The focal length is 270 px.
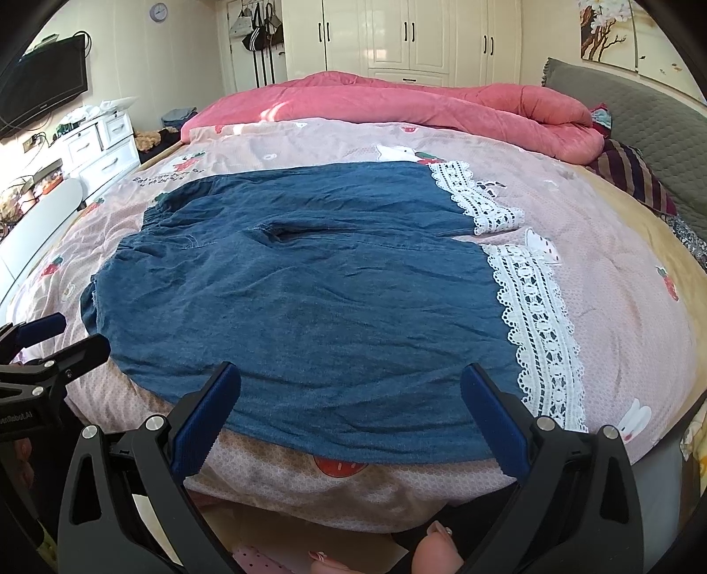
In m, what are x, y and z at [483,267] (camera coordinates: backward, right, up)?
(-0.224, 0.118, 0.021)

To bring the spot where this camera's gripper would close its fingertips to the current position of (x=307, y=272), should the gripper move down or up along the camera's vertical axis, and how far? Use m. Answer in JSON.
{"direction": "up", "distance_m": 0.052}

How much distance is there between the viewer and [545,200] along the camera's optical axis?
34.5 cm

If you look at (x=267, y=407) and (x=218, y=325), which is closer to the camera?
(x=267, y=407)

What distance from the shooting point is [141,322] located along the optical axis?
19.2cm

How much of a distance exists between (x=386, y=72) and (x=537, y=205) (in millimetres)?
2557

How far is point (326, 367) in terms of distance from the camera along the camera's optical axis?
171 mm

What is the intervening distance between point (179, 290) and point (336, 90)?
0.77 m

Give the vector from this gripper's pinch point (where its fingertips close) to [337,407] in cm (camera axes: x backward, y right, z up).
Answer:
(-2.6, -1.0, -3.5)

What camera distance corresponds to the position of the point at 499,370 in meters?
0.16

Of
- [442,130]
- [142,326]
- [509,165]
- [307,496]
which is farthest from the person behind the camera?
[442,130]

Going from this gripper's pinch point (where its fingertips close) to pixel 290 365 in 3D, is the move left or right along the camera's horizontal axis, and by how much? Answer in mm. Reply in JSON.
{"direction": "left", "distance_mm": 41}

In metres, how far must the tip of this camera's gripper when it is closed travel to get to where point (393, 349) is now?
0.06

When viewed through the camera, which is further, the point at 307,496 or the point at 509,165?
the point at 509,165

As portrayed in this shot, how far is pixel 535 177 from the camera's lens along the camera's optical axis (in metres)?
0.42

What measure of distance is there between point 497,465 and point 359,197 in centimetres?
31.3

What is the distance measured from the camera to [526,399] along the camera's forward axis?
0.460 feet

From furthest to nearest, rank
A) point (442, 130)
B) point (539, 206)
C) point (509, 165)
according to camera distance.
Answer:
1. point (442, 130)
2. point (509, 165)
3. point (539, 206)

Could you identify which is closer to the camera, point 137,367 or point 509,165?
point 137,367

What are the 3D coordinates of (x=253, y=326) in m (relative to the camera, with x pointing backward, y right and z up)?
(-0.191, -0.072, -0.027)

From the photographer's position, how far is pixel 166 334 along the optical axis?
18.6cm

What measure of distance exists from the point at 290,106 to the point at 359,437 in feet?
2.84

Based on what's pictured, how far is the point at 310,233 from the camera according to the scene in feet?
0.90

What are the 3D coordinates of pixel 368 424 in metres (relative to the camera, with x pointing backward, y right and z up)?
(-0.150, 0.010, -0.081)

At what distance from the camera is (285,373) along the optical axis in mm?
169

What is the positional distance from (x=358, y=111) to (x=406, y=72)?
2.12 meters

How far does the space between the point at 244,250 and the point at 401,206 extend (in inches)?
7.54
